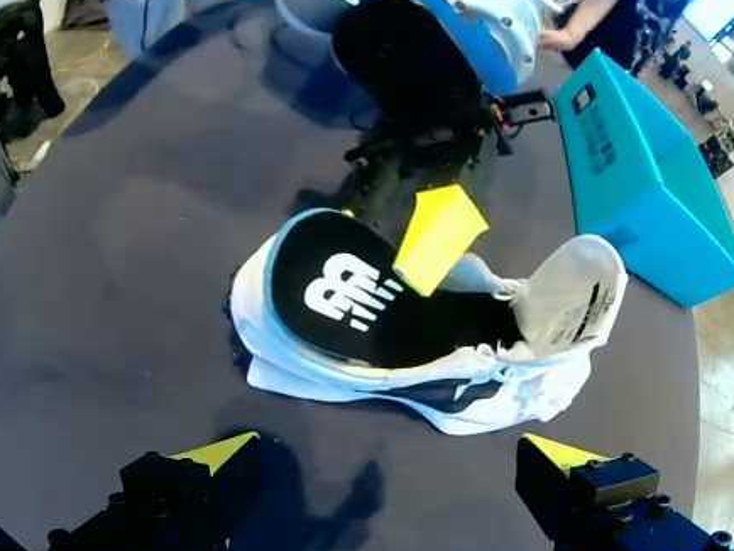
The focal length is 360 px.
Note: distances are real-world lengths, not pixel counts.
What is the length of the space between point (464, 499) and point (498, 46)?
1.121 feet

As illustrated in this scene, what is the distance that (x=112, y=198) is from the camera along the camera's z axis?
266 mm

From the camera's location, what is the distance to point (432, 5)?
0.145 m

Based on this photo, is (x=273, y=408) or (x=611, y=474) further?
(x=273, y=408)

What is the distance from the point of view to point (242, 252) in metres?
0.278

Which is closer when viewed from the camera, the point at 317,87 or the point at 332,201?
the point at 332,201

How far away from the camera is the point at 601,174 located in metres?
0.376

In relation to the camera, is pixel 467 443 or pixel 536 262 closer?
pixel 467 443

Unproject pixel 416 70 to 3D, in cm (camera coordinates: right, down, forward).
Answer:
(2.4, -11.1, 16.7)

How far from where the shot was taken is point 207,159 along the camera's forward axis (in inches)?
12.05

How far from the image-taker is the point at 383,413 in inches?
9.97

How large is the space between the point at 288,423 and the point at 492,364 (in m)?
0.148

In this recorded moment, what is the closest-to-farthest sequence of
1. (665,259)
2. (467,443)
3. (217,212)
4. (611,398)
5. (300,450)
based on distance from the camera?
(300,450) → (467,443) → (217,212) → (611,398) → (665,259)

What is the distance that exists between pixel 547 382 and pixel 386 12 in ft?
0.822

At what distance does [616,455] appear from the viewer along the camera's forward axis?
28.5 centimetres

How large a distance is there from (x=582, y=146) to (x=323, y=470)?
52.3 centimetres

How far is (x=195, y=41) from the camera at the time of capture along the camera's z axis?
1.259ft

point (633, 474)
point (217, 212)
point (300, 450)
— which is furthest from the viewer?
point (217, 212)

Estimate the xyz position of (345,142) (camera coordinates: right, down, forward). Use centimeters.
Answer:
(-2.3, -13.9, 35.4)

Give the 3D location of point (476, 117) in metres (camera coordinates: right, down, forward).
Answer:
(0.053, -0.081, 0.162)

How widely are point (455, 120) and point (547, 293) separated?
10.7 centimetres

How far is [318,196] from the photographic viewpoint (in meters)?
0.318

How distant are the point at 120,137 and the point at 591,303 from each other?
1.418 feet
